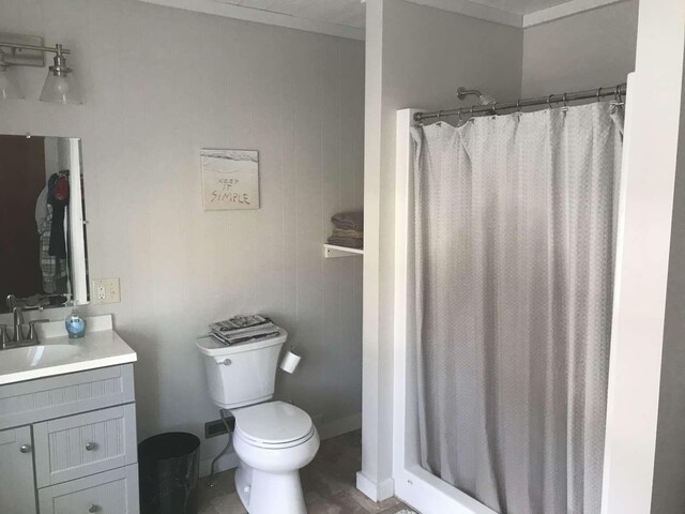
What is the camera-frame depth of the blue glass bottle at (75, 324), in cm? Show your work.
Edges: (75, 310), (75, 338)
Actual size across the view ≈ 12.4 cm
Size in pixels = 338 - 310 = 28 px
Focal length ≈ 580 px
Depth = focal length · actual size / size in pixels = 580 · 12.4 / 28 = 256.9 cm
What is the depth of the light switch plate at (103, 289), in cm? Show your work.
Edges: (90, 290), (120, 290)
Actual size across the view ≈ 13.8 cm
Size in pixels = 120 - 90 = 30 px
Depth = focal length · actual size / size in pixels = 580 · 13.8 / 30 = 266.8 cm
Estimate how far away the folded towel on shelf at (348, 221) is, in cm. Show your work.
Edges: (330, 220), (363, 220)
Actual size across the view ≈ 17.7 cm
Size in pixels = 363 - 330 = 33 px
Depth = focal length · actual size / size in pixels = 580 · 17.7 / 33 = 311.1 cm
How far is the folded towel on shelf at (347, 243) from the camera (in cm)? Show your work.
Edges: (327, 240), (363, 244)
Actual size across the view ≈ 19.3 cm
Size in pixels = √((363 - 327)² + (244 - 240)²) = 36 px
Depth = focal length · actual size / size in pixels = 580 · 19.3 / 36 = 310.9 cm
